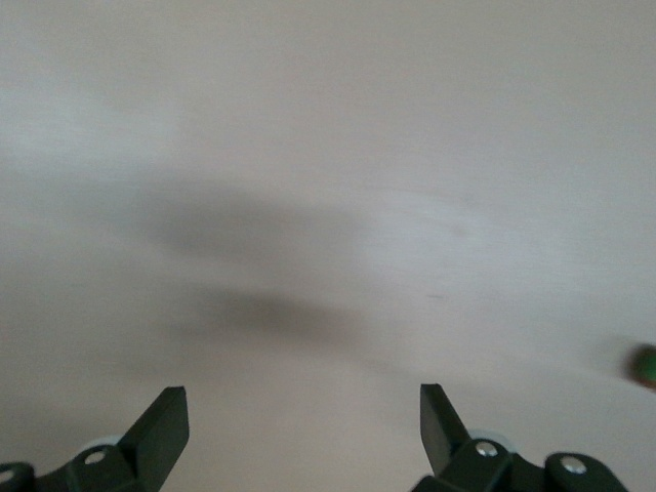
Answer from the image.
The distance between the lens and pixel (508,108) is 261 mm.
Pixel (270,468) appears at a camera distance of 277 mm.
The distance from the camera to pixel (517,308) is 268 mm.
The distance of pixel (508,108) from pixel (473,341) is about 158 mm.
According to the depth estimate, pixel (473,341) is 270 mm from the camera.
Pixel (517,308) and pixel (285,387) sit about 168 mm from each other.
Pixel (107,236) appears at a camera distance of 270 mm.
